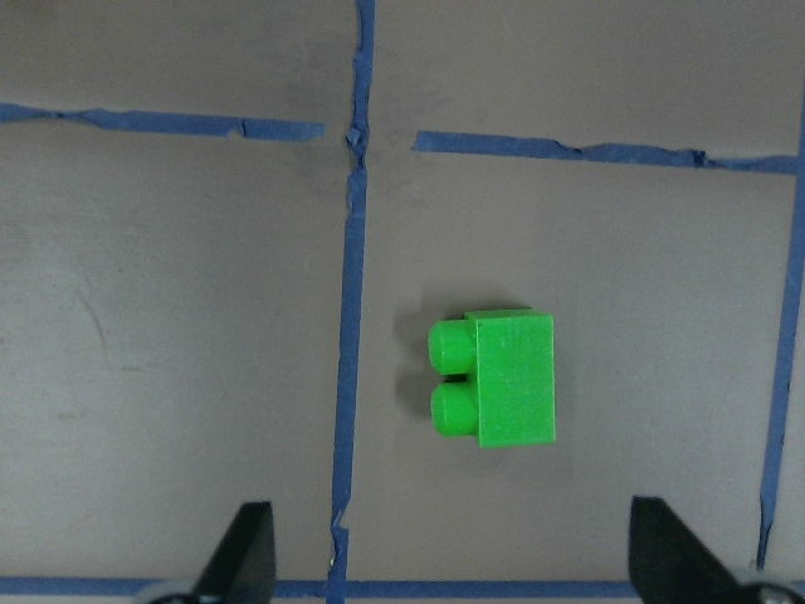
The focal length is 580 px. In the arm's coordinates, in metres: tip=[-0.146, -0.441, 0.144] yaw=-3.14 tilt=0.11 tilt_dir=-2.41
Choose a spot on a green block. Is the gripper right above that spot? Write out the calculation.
Green block: pixel (498, 349)
Going straight down, the gripper lands at: (406, 399)
Gap right in the picture ≈ 0.042 m
Gap up in the picture ≈ 0.030 m
Picture right, in the arm's axes = (cos(yaw), sin(yaw)) = (cos(-3.14), sin(-3.14)) = (-1.000, -0.002)
Picture up, in the arm's axes = (-sin(yaw), cos(yaw)) = (0.002, -1.000)
Move = gap right × picture right + gap up × picture up = 0.042 × (-1.000, -0.002) + 0.030 × (0.002, -1.000) = (-0.042, -0.030) m
New position = tip + move = (-0.146, -0.441) + (-0.042, -0.030) = (-0.188, -0.471) m
Length of the move = √((-0.042)² + (-0.030)²) = 0.052 m
Lined up (within 0.02 m)? 0.052 ≥ 0.02, so no
